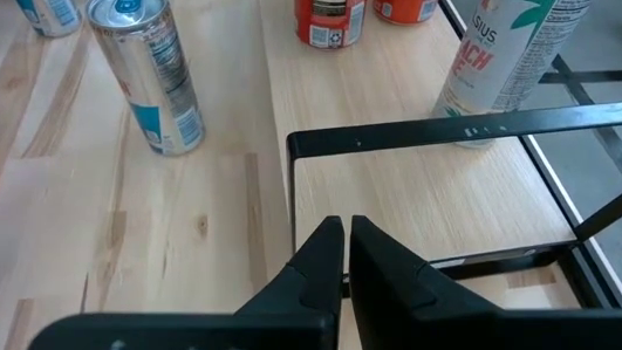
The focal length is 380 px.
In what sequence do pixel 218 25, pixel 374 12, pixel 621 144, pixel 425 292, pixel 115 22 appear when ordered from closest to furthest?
pixel 425 292, pixel 115 22, pixel 374 12, pixel 218 25, pixel 621 144

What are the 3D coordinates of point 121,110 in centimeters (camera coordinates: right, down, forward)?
(-18.5, -6.3, 37.1)

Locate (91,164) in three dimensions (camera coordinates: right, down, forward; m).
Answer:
(-0.192, -0.009, 0.334)

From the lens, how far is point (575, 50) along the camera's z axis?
1.764 metres

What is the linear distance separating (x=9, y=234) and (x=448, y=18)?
478 millimetres

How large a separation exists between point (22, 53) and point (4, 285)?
269 millimetres

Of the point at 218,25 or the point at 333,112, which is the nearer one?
the point at 333,112

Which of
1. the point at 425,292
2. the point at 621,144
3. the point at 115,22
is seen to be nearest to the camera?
the point at 425,292

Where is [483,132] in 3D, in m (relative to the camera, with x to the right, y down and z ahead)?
(0.061, -0.015, 0.132)

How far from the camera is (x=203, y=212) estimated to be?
0.312 m

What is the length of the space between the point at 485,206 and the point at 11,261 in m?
0.351

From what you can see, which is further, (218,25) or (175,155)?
(218,25)

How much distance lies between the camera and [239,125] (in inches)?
14.35

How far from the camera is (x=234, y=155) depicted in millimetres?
345

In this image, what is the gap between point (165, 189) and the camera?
32.3 centimetres

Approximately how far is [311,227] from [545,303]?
0.600 feet

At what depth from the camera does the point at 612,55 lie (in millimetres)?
1755

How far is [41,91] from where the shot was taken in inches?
14.98

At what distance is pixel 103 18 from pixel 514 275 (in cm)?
34.0

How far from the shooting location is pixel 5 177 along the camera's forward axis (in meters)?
0.324

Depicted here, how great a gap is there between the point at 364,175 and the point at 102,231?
0.687 feet

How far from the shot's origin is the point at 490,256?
256 mm

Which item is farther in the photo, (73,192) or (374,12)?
(374,12)
